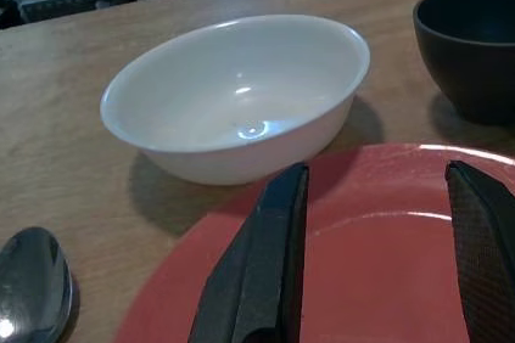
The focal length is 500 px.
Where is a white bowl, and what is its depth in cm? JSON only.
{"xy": [238, 89], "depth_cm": 34.4}
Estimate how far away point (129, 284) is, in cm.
23.5
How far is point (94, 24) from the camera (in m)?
0.542
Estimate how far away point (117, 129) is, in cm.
25.4
